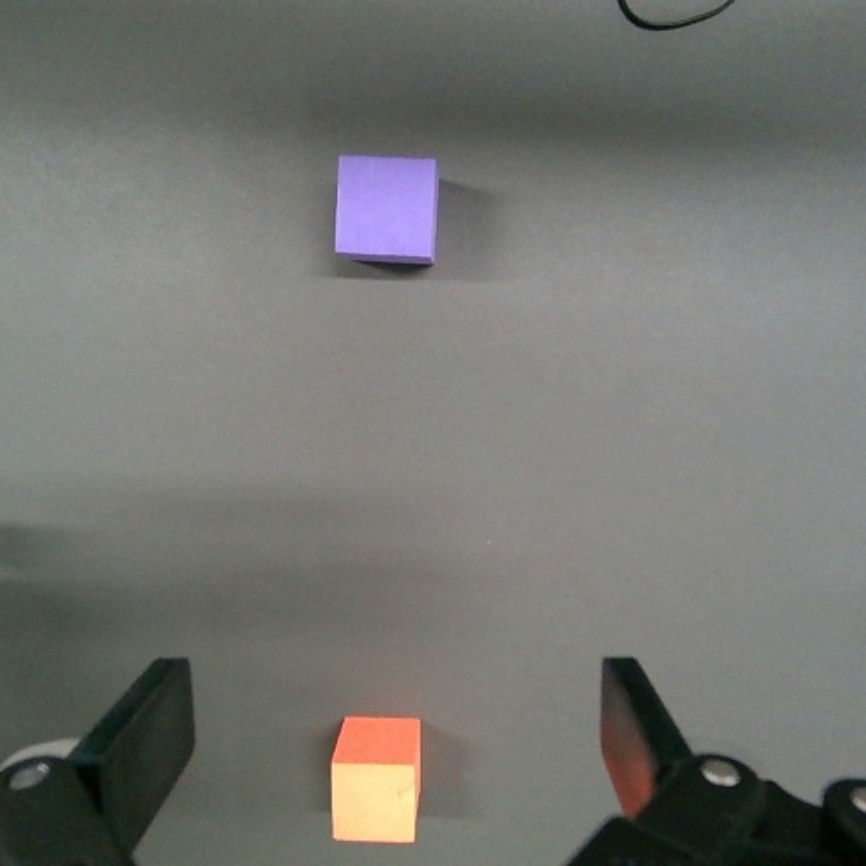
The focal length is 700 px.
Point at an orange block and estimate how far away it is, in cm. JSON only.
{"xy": [377, 778], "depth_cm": 49.6}
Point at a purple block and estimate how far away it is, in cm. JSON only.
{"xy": [388, 208], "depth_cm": 43.8}
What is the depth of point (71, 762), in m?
0.118
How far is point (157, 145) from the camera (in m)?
0.496
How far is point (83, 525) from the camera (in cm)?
54.5
